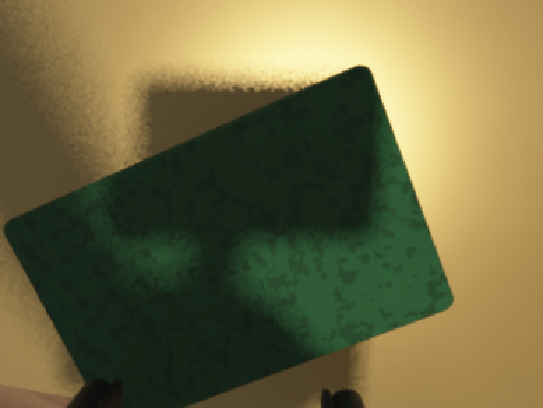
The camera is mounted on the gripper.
**Question:** Work out which of the point at [318, 401] and the sponge located at [237, 250] is closer to the camera.
**Answer:** The sponge located at [237, 250]

**Question:** What is the distance between the point at [311, 106] and the sponge located at [237, 250], measured point to point? A rough figure will do.
**Answer:** 39 millimetres

**Question:** Is it the point at [462, 94] or the point at [311, 106] that's farther from the camera?
**Answer:** The point at [462, 94]

**Question:** What is the depth value of the point at [38, 76]? A rough figure will do.
**Answer:** 119 millimetres

**Question:** Estimate depth: the point at [504, 45]. A rough figure will do.
**Answer:** 116 millimetres

**Question:** Along the viewing direction, how far away is the point at [112, 317]? A rough figure will do.
**Answer:** 101 millimetres

